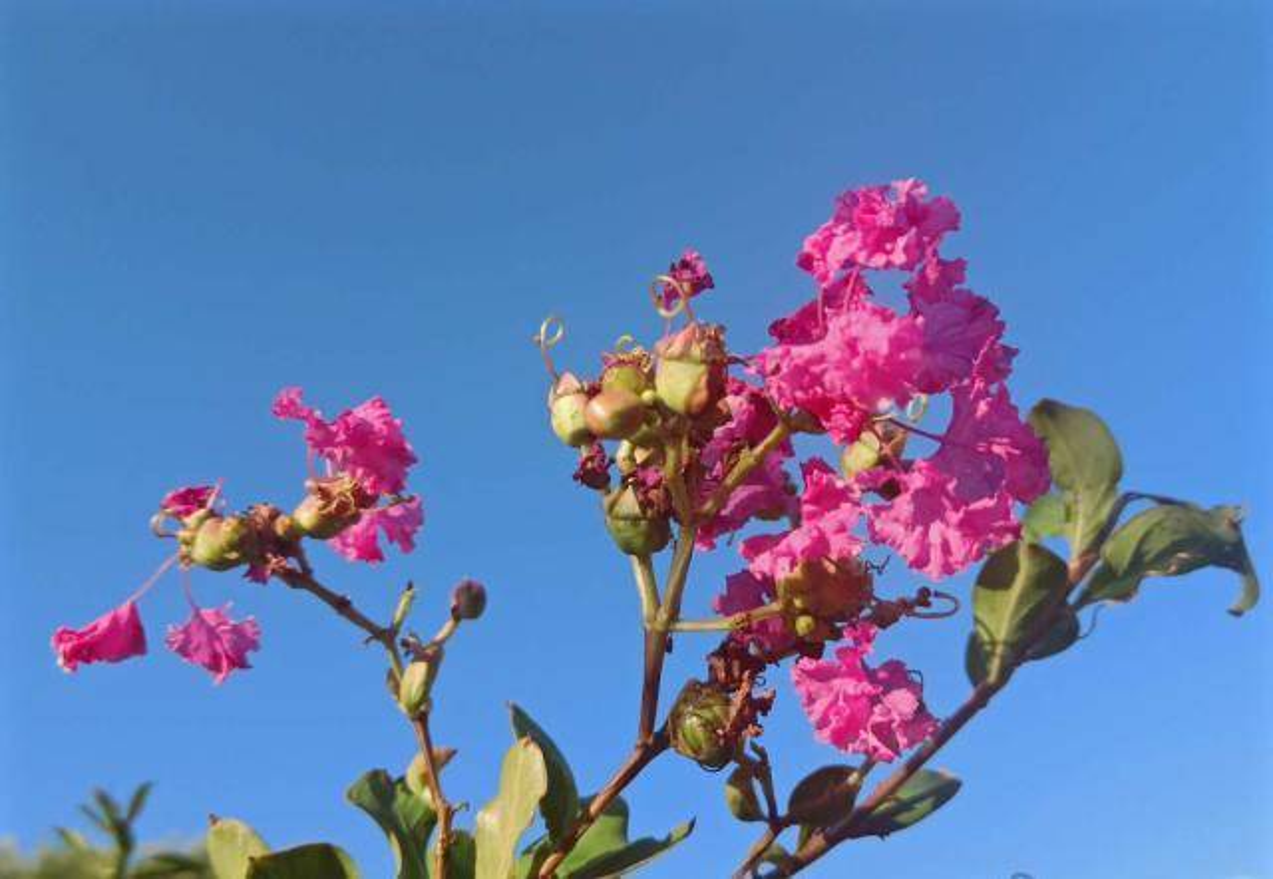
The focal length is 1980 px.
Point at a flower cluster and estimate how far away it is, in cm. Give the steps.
Pixel: (828, 512)
Opposite edges: (756, 726), (860, 189)
Size in pixels = sqrt((860 - 756)^2 + (726 - 189)^2) = 547 px
Physical size ≈ 6.7 cm
Depth = focal length * physical size / size in pixels = 1980 * 6.7 / 547 = 24.3 cm
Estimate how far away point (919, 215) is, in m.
0.247
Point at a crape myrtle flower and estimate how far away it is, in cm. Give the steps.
Pixel: (862, 701)
Opposite edges: (798, 661), (921, 740)
Size in pixels = sqrt((921 - 798)^2 + (740 - 661)^2) = 146 px
Physical size ≈ 1.9 cm
Depth = focal length * physical size / size in pixels = 1980 * 1.9 / 146 = 25.8 cm
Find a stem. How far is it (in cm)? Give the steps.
Pixel: (663, 631)
Opposite edges: (639, 740), (689, 526)
Size in pixels = sqrt((689 - 639)^2 + (740 - 526)^2) = 220 px
Physical size ≈ 2.7 cm
Depth = focal length * physical size / size in pixels = 1980 * 2.7 / 220 = 24.3 cm
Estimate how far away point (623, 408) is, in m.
0.237
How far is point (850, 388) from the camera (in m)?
0.232
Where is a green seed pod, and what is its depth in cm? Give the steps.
Pixel: (691, 368)
Opposite edges: (681, 414), (703, 325)
Size in pixels = sqrt((703 - 681)^2 + (414 - 325)^2) = 92 px
Physical size ≈ 1.1 cm
Depth = focal length * physical size / size in pixels = 1980 * 1.1 / 92 = 23.7 cm
